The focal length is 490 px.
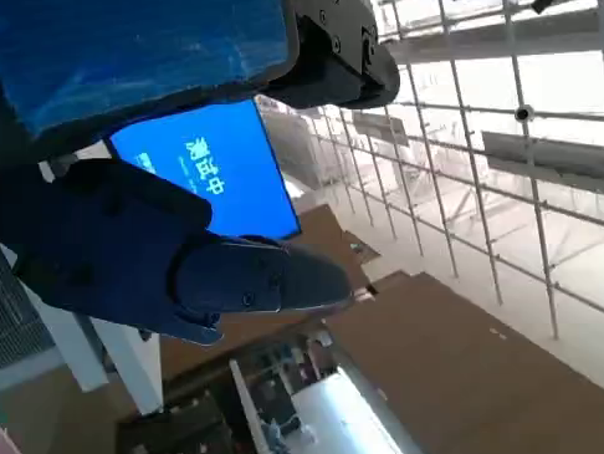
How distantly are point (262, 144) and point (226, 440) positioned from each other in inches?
82.45

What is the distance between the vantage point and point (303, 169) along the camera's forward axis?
6.029 metres

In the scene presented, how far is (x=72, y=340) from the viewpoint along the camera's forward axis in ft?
3.400

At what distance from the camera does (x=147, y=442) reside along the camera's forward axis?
2.883 m

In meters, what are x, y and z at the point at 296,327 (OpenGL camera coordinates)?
(-0.040, -0.722, -3.543)

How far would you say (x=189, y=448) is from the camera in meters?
2.790

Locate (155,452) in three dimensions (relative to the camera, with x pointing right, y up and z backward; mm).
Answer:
(-831, -1280, -2805)

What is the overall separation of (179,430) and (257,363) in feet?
2.353

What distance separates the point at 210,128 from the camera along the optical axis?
123.6 cm

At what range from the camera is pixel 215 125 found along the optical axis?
4.065ft

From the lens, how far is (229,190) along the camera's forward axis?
1.286m

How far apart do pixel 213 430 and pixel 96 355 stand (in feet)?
6.645

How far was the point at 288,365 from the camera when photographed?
3.441 m

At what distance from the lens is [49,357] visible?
1115mm

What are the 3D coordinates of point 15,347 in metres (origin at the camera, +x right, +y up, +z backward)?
(-0.652, -0.274, -1.108)
